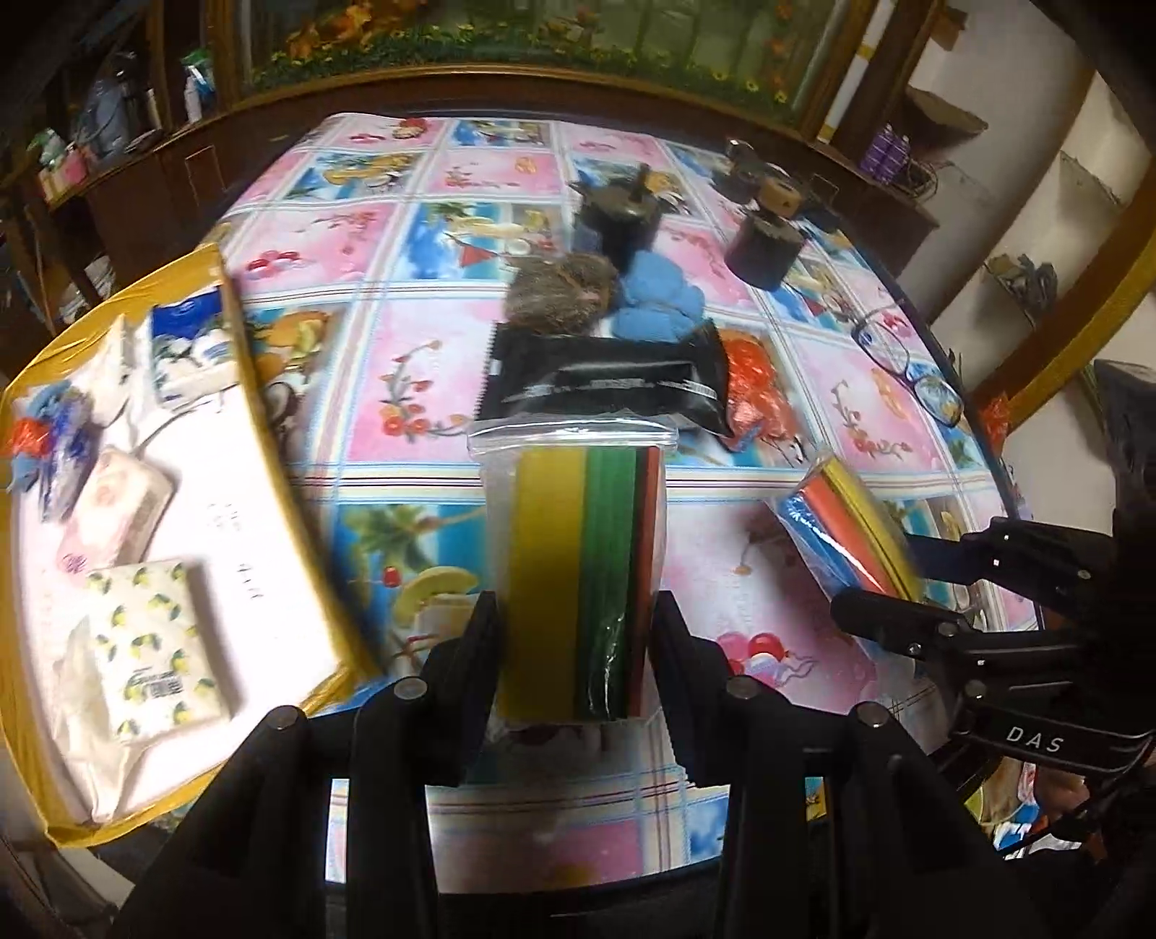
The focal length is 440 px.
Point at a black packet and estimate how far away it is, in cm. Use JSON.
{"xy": [535, 373], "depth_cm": 20.6}
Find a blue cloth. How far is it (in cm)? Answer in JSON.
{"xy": [660, 308], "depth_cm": 24.8}
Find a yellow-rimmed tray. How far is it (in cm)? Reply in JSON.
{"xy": [282, 633], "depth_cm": 15.3}
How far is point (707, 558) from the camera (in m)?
0.21
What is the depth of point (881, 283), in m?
0.42
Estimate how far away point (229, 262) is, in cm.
24.9
